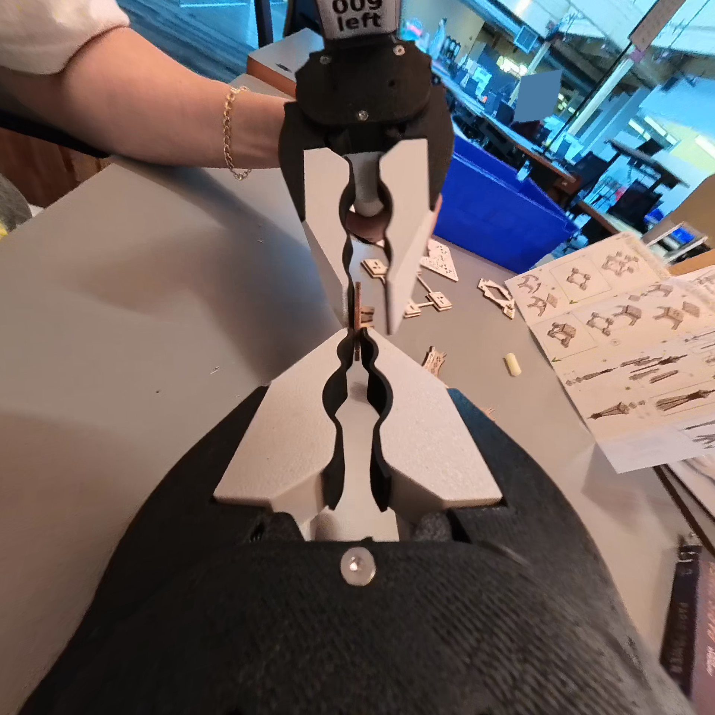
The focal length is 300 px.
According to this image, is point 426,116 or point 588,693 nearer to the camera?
point 588,693

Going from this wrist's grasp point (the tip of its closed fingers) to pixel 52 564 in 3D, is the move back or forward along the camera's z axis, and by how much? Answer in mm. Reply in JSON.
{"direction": "back", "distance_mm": 44}

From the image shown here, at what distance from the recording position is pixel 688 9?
13.718 feet

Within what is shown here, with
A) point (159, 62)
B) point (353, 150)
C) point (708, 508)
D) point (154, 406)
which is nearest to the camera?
point (154, 406)

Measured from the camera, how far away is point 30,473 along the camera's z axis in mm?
121

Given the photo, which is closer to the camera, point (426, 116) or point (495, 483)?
point (495, 483)

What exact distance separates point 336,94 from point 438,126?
0.057 meters

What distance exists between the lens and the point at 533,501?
0.209 feet

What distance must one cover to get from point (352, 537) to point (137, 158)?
1.146ft

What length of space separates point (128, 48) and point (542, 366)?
1.595 feet

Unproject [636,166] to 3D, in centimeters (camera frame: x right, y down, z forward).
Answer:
(376.6, -258.0, 404.8)

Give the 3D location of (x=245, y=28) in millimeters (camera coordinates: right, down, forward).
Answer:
(-1343, -3939, 3588)

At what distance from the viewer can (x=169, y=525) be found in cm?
5.9

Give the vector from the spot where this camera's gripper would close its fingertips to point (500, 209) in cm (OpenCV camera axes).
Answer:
(20.8, -20.2, 28.4)

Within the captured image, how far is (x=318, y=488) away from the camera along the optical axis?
0.228ft

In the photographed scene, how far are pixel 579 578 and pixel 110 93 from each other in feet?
1.234

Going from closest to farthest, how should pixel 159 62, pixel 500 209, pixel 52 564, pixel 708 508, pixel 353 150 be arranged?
pixel 52 564 < pixel 353 150 < pixel 159 62 < pixel 708 508 < pixel 500 209

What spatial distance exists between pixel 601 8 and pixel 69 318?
7638mm

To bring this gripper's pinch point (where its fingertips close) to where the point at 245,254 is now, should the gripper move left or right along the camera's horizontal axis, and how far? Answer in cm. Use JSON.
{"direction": "left", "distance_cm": 9.6}

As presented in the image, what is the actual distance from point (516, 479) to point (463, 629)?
0.034m

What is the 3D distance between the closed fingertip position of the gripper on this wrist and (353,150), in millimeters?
109

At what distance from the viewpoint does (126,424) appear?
14.5 centimetres

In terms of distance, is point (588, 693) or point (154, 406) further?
point (154, 406)

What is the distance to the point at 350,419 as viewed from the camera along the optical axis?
20.1 cm

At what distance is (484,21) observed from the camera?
15.627 feet

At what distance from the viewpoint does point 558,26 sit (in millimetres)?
4735

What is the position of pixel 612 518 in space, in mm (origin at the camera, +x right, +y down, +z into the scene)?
(214, 135, 252)
